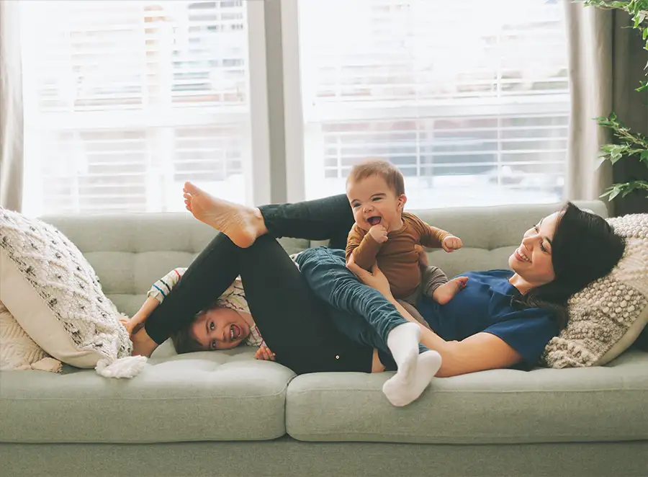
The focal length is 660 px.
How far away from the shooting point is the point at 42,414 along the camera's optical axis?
1672 mm

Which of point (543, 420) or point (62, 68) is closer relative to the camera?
point (543, 420)

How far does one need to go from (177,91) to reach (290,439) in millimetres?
1934

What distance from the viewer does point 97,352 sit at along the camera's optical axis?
1789 millimetres

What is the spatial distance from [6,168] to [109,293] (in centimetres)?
91

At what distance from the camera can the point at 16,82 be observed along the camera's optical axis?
2898 mm

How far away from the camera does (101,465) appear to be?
66.9 inches

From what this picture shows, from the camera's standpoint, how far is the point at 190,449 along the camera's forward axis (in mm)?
1688

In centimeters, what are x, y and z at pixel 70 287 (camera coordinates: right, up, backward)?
(-71, -14, -185)

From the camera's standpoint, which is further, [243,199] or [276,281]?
[243,199]

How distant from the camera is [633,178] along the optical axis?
276 centimetres

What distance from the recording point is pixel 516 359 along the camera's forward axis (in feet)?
5.80

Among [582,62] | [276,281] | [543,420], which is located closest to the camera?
[543,420]

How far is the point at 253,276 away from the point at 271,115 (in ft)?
4.13

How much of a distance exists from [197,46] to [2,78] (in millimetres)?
853

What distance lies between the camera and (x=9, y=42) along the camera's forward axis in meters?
2.88

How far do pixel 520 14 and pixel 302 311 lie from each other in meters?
1.84

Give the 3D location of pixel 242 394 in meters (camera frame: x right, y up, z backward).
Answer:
(-0.21, -0.40, -1.67)

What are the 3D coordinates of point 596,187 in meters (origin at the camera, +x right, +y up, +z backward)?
(1.12, 0.21, -2.71)

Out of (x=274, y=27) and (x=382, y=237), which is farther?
(x=274, y=27)

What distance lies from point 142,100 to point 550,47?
187cm

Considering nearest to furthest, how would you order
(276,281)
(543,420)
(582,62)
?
(543,420) < (276,281) < (582,62)

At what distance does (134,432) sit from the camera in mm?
1663
